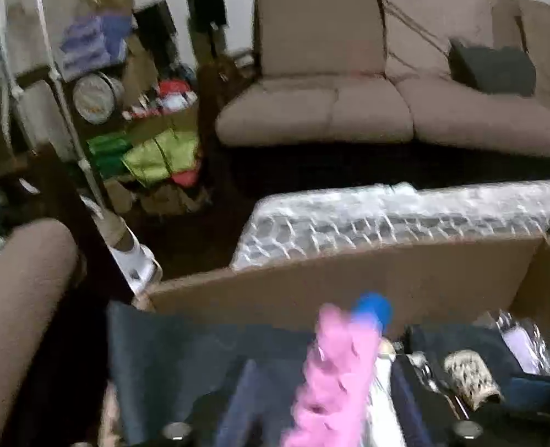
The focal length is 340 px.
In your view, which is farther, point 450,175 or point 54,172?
point 450,175

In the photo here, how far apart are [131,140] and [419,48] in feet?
4.016

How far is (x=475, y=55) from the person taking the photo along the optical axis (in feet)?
3.477

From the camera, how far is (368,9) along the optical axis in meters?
1.234

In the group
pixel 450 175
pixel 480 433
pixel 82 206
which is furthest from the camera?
pixel 450 175

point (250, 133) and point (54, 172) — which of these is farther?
point (250, 133)

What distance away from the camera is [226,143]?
1097 millimetres

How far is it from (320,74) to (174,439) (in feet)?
4.991

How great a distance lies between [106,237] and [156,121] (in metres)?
0.498

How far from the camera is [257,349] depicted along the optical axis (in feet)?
0.658

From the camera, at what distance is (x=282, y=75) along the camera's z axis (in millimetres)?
1447

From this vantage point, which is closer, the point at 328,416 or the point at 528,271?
the point at 328,416

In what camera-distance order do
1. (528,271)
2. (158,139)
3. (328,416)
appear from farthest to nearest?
(158,139)
(528,271)
(328,416)

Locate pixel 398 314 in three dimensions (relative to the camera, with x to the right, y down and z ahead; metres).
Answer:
(0.091, 0.066, 0.234)

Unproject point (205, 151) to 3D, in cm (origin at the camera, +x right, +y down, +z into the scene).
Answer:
(-25.4, -26.4, 120.7)

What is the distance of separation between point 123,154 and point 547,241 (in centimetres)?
148.3

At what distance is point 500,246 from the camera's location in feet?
0.647

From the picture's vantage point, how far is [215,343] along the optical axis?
200 mm

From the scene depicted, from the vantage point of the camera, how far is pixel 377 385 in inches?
6.62

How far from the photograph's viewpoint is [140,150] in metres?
1.238

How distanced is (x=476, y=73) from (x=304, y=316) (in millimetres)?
1268

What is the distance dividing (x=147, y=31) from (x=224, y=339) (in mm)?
1712

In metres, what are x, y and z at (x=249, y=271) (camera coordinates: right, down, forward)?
(-0.016, 0.029, 0.208)
